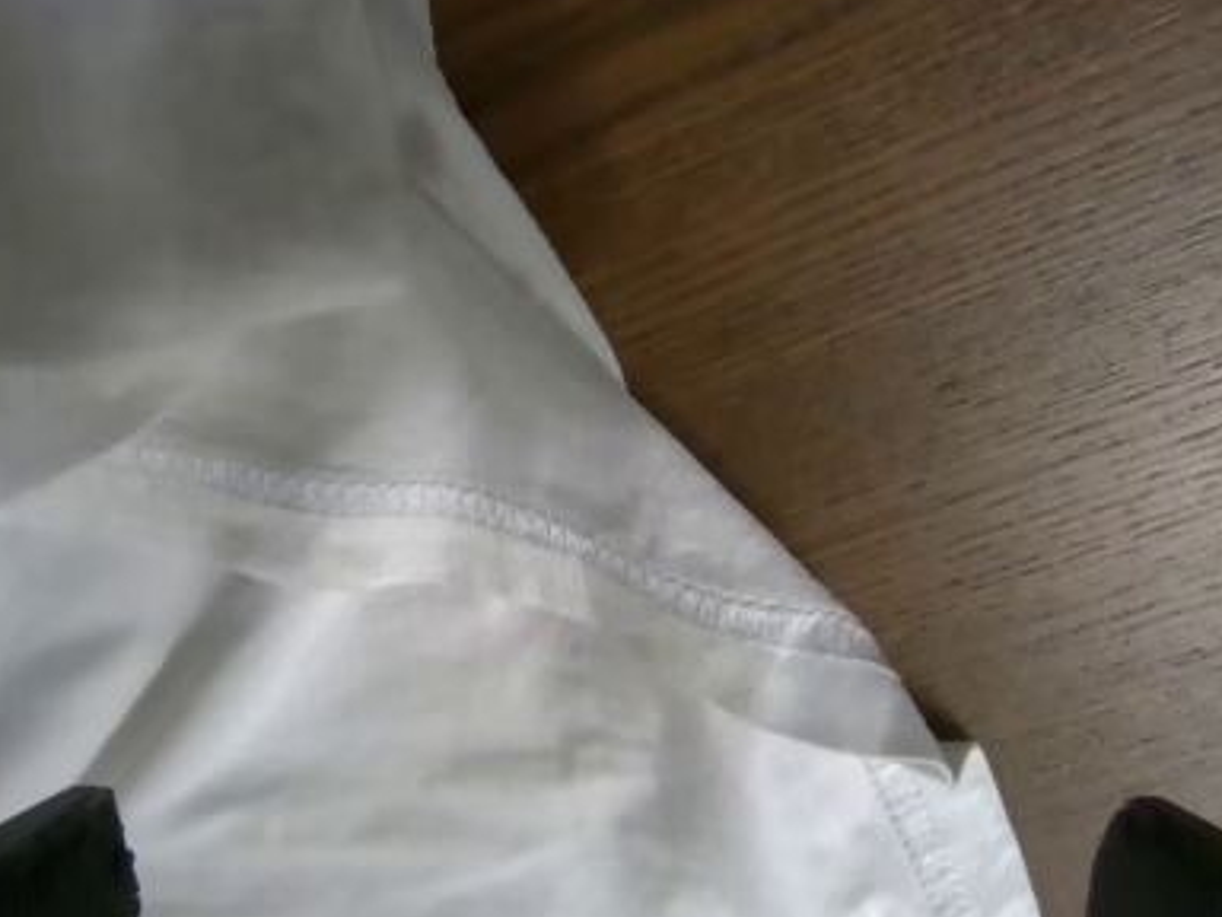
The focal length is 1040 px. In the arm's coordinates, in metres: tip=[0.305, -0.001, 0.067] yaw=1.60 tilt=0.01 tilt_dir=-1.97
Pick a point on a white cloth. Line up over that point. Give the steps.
White cloth: at (262, 552)
Spot straight below the gripper: (619, 490)
Offset right in the image ≈ -0.058 m
Offset up in the image ≈ -0.012 m
Image right, in the arm's axes = (cos(yaw), sin(yaw)) = (cos(1.60), sin(1.60)) = (-0.029, 1.000)
Image up, in the arm's axes = (-sin(yaw), cos(yaw)) = (-1.000, -0.029)
Move = offset right · image right + offset up · image up = -0.058 · (-0.029, 1.000) + (-0.012) · (-1.000, -0.029) = (0.014, -0.058) m
Target = tip + move = (0.305, -0.001) + (0.014, -0.058) = (0.319, -0.059) m
Length of the move = √(0.014² + (-0.058)²) = 0.060 m
Already lined up (within 0.02 m)? 0.060 ≥ 0.02, so no
